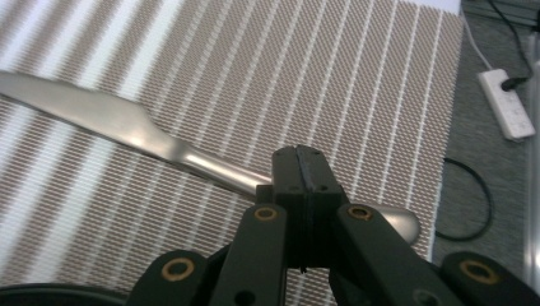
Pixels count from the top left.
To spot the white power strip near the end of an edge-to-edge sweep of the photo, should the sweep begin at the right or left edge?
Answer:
left
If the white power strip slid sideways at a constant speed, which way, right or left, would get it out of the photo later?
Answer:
left
